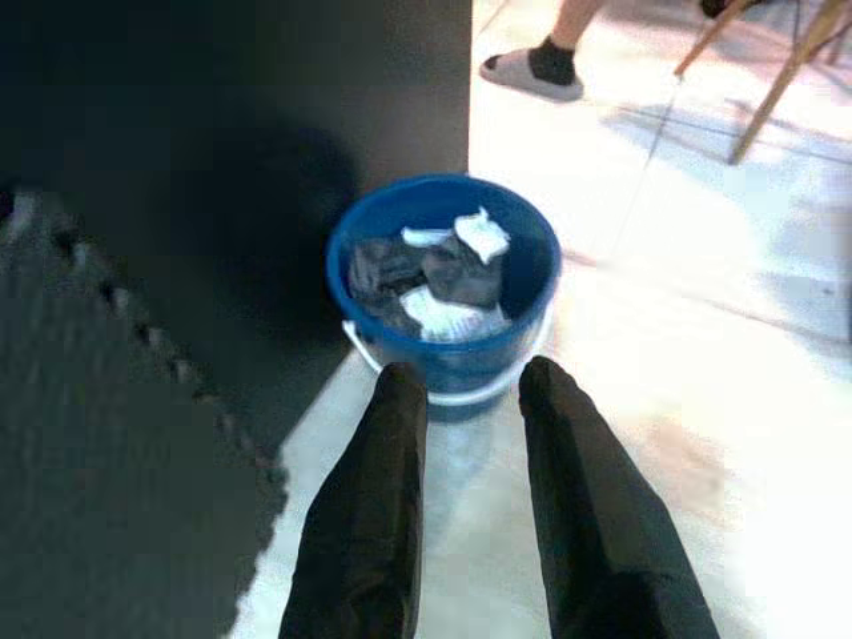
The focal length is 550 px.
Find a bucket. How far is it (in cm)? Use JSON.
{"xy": [466, 376], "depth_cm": 64.0}
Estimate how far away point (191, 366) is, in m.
0.490
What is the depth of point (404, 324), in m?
0.703
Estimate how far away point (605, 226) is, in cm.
105.7
